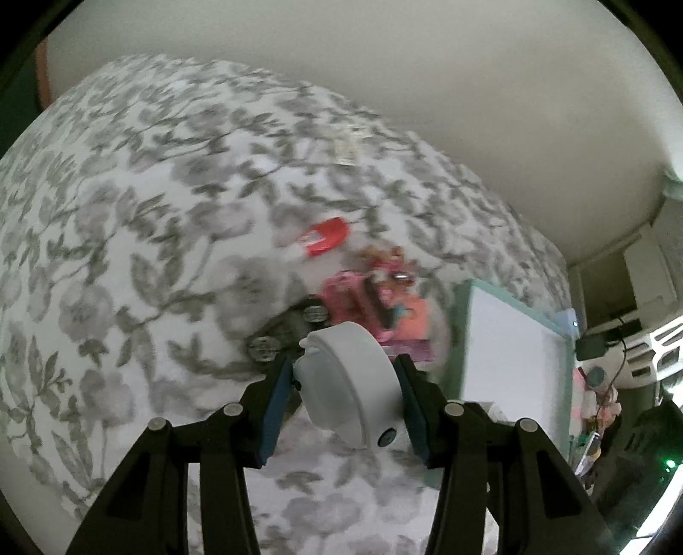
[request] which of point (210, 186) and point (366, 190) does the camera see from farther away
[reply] point (366, 190)
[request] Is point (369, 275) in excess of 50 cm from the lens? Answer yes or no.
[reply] No
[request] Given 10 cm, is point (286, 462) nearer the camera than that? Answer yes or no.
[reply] No
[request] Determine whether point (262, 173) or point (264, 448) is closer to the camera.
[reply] point (264, 448)
